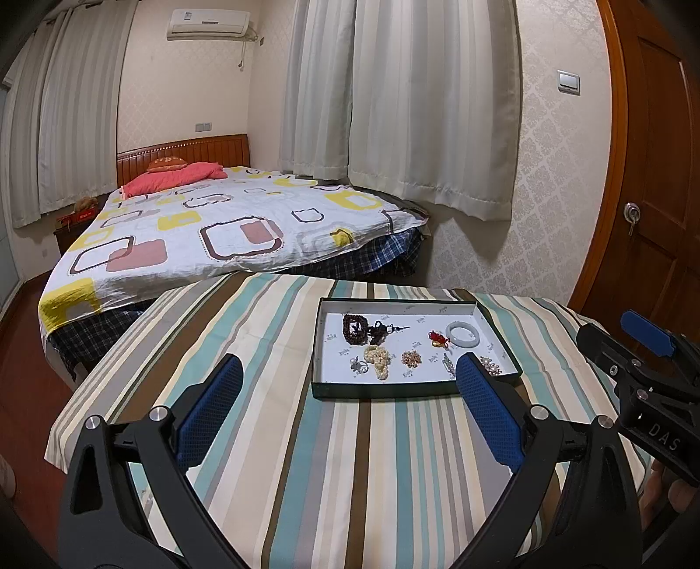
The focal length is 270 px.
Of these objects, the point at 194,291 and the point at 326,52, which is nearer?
the point at 194,291

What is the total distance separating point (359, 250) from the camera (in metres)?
1.013

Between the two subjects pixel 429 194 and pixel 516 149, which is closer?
pixel 516 149

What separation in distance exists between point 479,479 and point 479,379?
0.887 feet

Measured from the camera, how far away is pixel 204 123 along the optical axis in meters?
2.029

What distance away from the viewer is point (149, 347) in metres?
0.382

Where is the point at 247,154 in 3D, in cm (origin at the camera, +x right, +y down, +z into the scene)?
(-106.0, -132.8, 242.2)

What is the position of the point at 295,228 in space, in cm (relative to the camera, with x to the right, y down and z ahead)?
(-18.6, -18.6, 89.9)

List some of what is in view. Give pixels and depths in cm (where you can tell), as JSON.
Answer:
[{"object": "red charm", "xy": [436, 338], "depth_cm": 46.1}, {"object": "shallow dark-rimmed tray", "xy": [320, 350]}, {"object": "wooden door", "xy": [656, 175]}, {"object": "dark bead string", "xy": [355, 327]}, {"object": "striped table", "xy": [306, 460], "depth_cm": 26.2}, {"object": "pale bangle", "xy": [463, 335]}]

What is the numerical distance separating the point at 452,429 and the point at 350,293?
370 millimetres

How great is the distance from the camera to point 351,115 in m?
1.238

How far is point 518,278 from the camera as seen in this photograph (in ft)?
3.015

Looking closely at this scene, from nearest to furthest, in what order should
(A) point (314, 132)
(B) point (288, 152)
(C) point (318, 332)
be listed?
1. (C) point (318, 332)
2. (A) point (314, 132)
3. (B) point (288, 152)

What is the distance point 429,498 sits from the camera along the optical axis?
0.219 m

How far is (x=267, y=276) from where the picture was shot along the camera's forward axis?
0.654 metres

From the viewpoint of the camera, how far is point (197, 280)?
62.1 centimetres

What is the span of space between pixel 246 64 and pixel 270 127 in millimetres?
936

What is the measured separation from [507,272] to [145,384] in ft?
3.820
